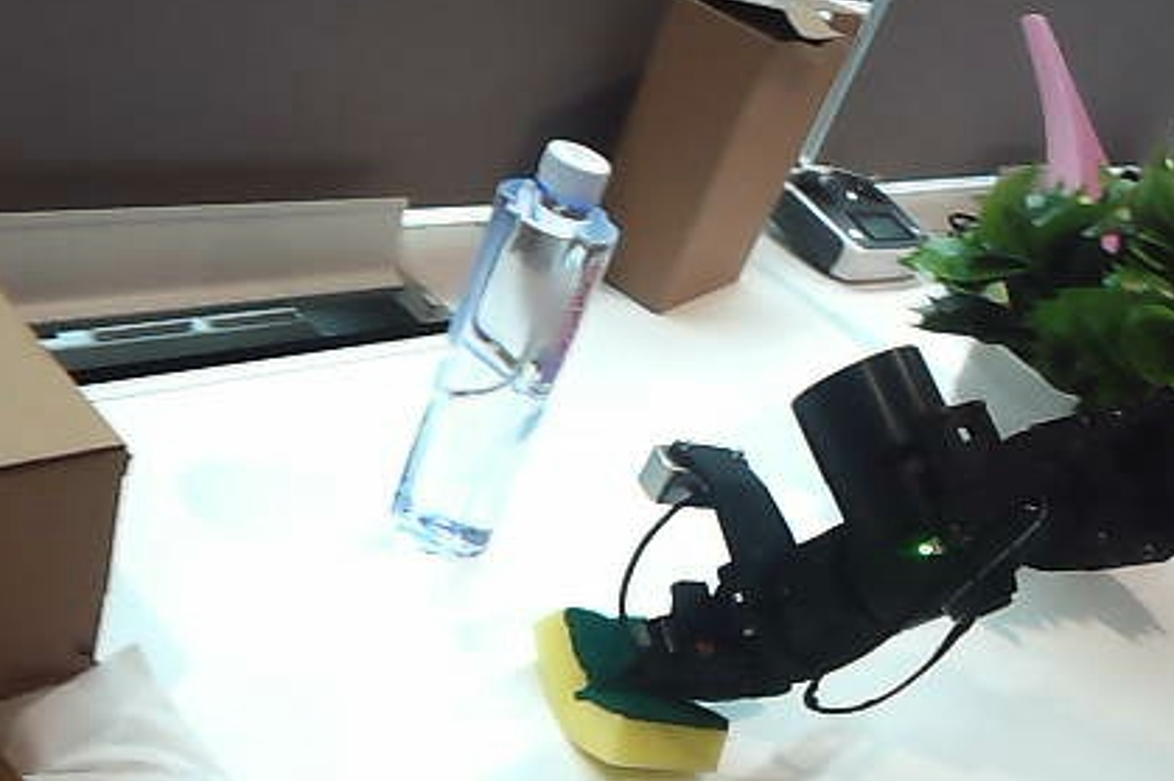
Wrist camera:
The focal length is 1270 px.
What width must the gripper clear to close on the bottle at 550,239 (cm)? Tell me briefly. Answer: roughly 6.0 centimeters
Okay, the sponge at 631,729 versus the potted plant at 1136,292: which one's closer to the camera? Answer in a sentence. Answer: The sponge is nearer.
